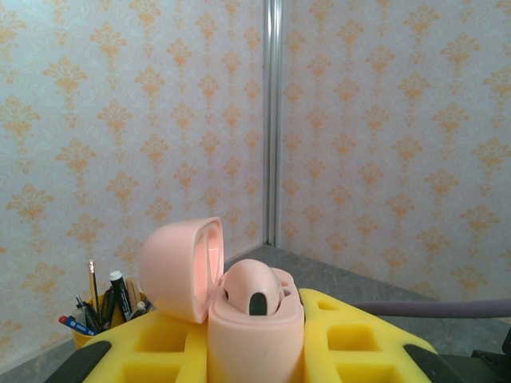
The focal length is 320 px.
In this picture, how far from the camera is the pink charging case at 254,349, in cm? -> 5.7 cm
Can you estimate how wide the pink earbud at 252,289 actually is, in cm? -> 1.3 cm
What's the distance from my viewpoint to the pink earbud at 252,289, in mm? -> 63 mm
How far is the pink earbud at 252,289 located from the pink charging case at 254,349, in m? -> 0.011 m
